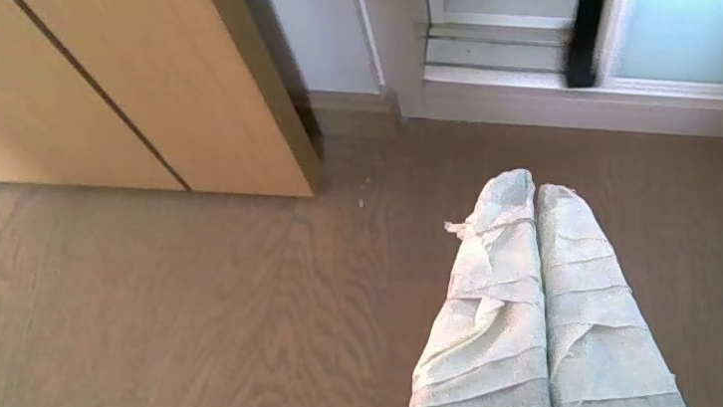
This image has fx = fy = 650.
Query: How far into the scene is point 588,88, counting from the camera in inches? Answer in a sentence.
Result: From the viewpoint of this photo, point 588,88 is 30.3 in away.
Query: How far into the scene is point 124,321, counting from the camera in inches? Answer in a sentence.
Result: From the viewpoint of this photo, point 124,321 is 31.5 in away.
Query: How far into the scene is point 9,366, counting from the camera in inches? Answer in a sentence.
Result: From the viewpoint of this photo, point 9,366 is 31.5 in away.
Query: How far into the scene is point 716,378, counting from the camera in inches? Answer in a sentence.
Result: From the viewpoint of this photo, point 716,378 is 25.5 in away.
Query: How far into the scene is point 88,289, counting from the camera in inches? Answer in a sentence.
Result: From the viewpoint of this photo, point 88,289 is 32.7 in away.
